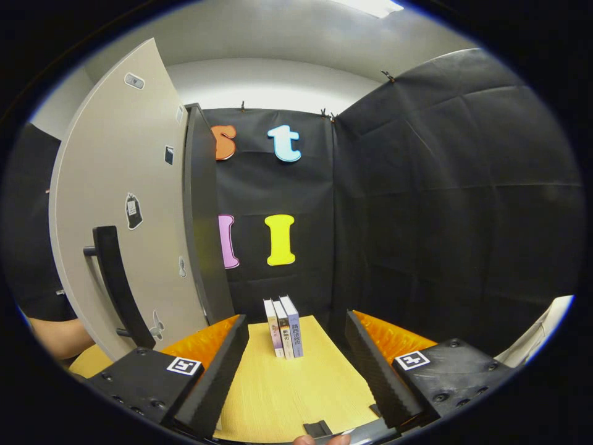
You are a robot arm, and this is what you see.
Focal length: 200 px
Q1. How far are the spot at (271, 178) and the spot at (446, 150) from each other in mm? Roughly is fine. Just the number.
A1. 860

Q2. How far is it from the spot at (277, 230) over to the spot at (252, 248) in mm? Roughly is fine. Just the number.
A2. 170

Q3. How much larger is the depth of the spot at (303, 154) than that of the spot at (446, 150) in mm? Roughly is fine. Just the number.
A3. 666

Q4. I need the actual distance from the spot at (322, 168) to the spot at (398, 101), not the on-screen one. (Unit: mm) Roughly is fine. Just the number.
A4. 650

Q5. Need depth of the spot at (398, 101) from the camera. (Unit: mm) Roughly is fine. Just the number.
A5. 573

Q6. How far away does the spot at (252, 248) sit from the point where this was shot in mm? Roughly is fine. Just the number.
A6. 1035

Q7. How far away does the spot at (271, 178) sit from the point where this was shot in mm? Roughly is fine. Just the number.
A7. 1053

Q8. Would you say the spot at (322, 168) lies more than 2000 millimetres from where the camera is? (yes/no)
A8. no

